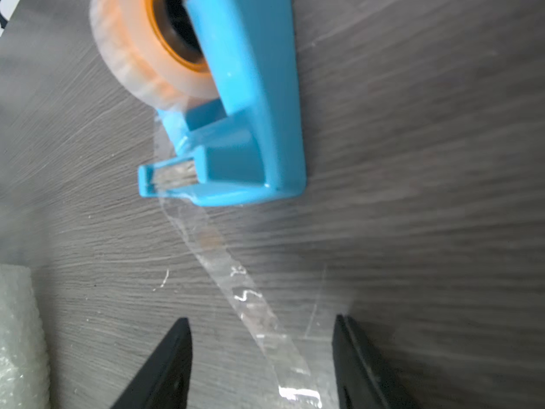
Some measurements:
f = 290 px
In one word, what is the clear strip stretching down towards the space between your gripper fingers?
Tape

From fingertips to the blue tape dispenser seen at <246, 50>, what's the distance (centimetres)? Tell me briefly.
Around 8.5 cm to the blue tape dispenser seen at <246, 50>.

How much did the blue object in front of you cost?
I can't tell its price from the photo.

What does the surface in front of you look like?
It is a dark grey surface with a wood-grain pattern.

